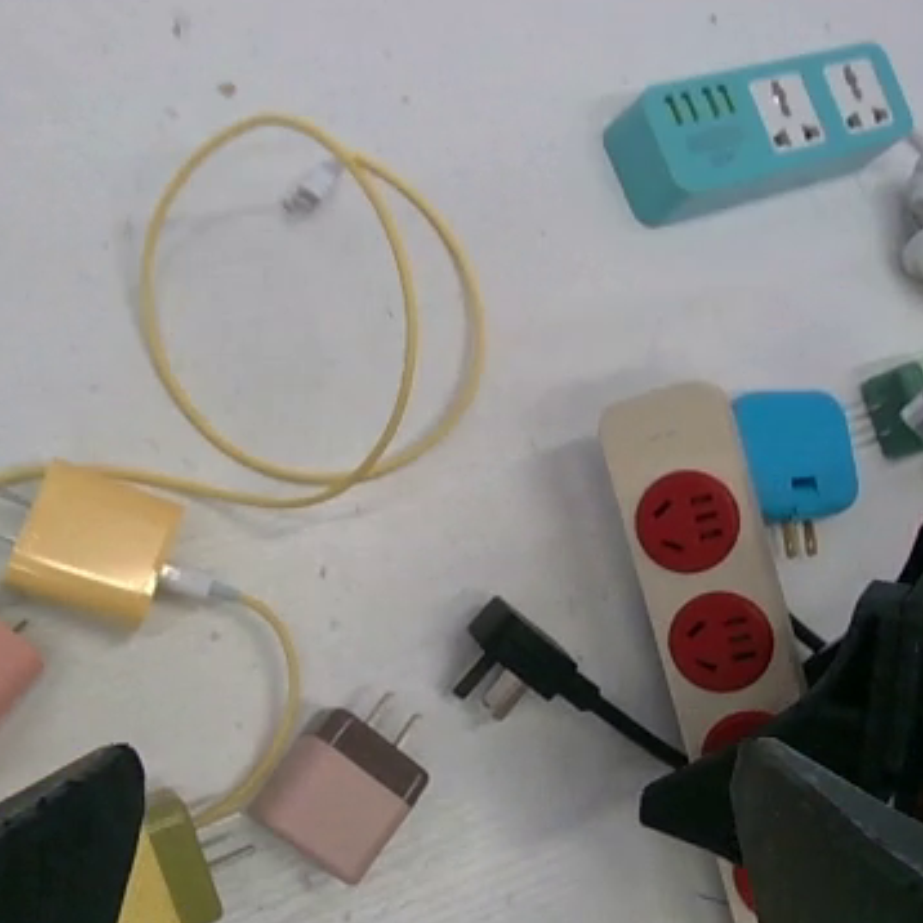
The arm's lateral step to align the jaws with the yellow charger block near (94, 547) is 11.1 centimeters left.
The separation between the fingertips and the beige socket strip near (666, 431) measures 25.1 centimeters.
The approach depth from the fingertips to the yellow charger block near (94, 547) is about 12.8 centimeters.
